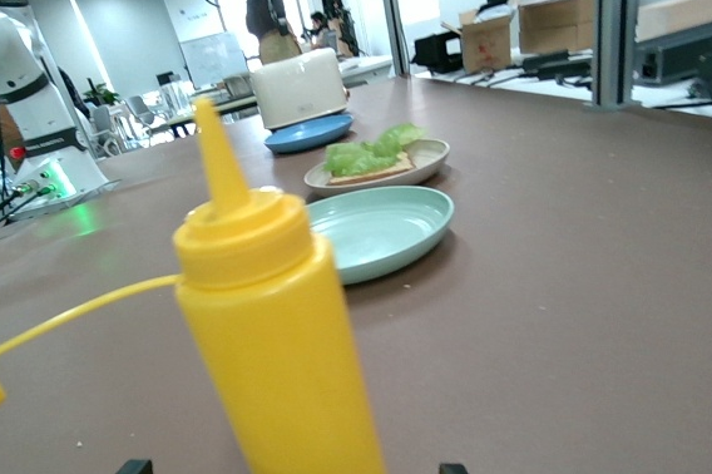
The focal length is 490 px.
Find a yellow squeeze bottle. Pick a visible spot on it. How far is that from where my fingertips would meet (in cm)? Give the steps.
Where the fingertips would meet: pixel (300, 473), depth ≈ 16.4 cm
Yellow squeeze bottle: pixel (258, 291), depth ≈ 12.3 cm
Forward = object depth − fingertip depth = 12.3 − 16.4 = -4.1 cm
Right of the fingertips ≈ -0.8 cm
Down from the fingertips ≈ -6.1 cm
Total distance = √(forward² + right² + down²) = √((-4.1)² + (-0.8)² + (-6.1)²) = 7.4 cm
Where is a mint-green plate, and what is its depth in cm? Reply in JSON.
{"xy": [377, 228], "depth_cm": 49.1}
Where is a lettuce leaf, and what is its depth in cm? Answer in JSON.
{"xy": [347, 157], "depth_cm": 65.7}
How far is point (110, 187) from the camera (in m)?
1.142
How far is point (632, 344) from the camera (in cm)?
26.9
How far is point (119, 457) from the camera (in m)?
0.291
